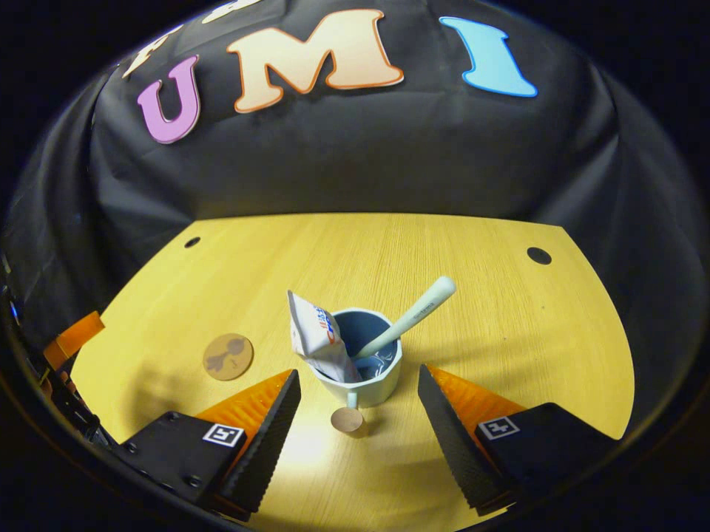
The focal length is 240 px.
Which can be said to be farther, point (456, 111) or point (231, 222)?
point (231, 222)

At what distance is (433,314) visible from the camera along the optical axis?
1.011 feet

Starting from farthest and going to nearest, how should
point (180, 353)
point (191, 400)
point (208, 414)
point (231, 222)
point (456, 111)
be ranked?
1. point (231, 222)
2. point (456, 111)
3. point (180, 353)
4. point (191, 400)
5. point (208, 414)

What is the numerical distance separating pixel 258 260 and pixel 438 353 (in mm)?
395

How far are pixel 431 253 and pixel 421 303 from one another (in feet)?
0.96

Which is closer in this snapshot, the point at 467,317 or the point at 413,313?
the point at 413,313

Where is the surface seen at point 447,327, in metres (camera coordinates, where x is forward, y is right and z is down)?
(0.287, 0.122, 0.092)

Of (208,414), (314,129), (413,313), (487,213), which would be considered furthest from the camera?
(487,213)

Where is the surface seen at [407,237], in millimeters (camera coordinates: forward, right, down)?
(475, 107, -67)

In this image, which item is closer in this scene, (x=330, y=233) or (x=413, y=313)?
(x=413, y=313)

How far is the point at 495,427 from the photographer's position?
5.9 centimetres

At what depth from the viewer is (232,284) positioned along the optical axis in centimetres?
41.5

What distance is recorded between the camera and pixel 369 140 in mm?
450

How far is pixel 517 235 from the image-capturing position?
1.428ft

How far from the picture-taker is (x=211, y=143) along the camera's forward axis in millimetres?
449

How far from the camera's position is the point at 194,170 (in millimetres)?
499

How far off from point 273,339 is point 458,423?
0.938 feet

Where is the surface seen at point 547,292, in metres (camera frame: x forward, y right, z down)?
(0.295, 0.319, 0.048)

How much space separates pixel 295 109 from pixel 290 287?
17.24 inches

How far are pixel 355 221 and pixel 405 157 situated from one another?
0.682ft

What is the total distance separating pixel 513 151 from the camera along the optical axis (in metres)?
0.39

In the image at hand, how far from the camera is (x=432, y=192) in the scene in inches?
20.15

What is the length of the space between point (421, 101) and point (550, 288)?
1.560 feet
